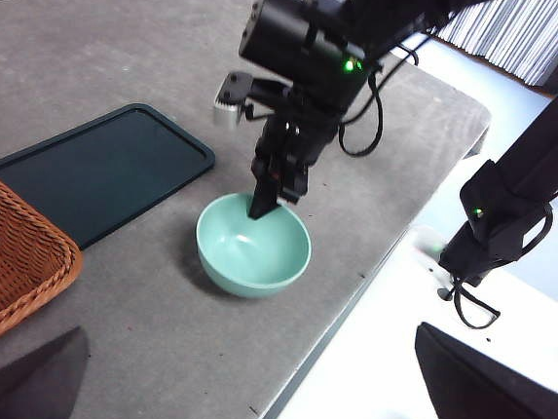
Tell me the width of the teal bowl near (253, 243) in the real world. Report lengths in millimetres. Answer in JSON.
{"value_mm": 121}
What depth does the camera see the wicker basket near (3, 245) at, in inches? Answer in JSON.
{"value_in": 17.2}
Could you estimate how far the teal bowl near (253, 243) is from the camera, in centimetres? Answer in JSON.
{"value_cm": 50.1}
